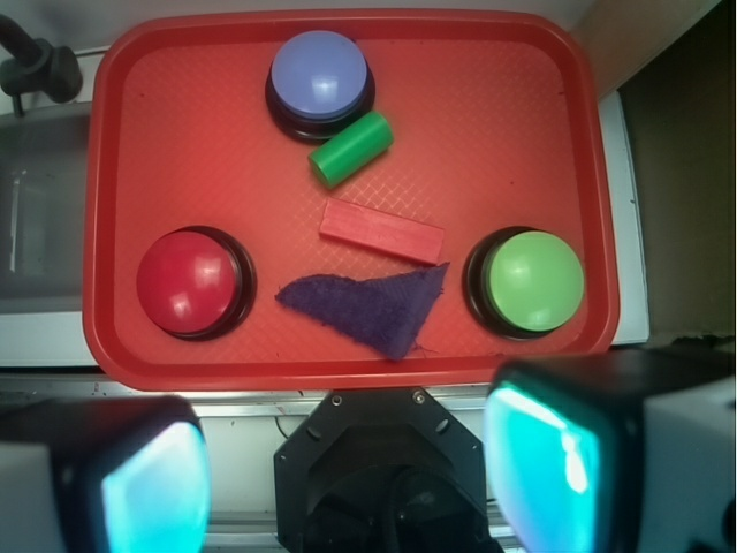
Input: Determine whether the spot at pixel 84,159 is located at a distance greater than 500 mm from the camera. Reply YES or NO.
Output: NO
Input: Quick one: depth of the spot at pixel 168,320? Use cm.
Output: 25.0 cm
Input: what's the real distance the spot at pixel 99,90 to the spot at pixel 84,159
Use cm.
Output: 5.6 cm
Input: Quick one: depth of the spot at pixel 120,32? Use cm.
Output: 29.4 cm
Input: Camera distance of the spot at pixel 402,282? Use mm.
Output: 277 mm
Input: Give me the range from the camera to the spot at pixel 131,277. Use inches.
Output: 11.2 in
